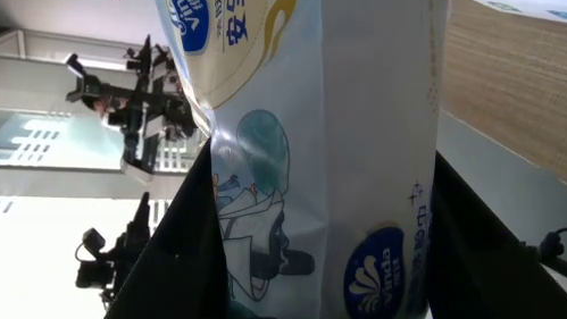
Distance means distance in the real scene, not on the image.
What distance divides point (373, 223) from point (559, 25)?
22.7 cm

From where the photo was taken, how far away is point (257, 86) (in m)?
0.083

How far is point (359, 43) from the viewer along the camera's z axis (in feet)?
0.263

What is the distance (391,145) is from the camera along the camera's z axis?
0.082 meters

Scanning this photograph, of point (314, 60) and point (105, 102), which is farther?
point (105, 102)

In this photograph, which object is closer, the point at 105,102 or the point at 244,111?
the point at 244,111

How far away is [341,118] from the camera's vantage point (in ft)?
0.263

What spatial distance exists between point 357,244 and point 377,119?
0.031 m

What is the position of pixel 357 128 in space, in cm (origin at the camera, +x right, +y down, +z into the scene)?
(1.6, -0.7, 8.1)

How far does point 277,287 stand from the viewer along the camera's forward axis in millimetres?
91

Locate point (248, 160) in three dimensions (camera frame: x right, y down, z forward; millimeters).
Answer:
(-8, 0, 85)

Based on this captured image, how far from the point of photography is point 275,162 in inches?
3.30

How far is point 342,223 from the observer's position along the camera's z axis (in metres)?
0.088

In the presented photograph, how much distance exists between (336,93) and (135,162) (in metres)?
1.801

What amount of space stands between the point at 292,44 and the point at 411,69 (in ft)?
0.086

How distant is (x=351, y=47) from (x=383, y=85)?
0.011 metres

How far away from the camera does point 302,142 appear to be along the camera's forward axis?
0.081 meters

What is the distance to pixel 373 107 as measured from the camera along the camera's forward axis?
0.265 feet

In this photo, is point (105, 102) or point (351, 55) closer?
point (351, 55)

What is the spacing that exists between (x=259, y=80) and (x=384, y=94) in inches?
1.08

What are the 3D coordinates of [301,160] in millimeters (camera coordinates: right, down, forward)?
(4, 0, 82)
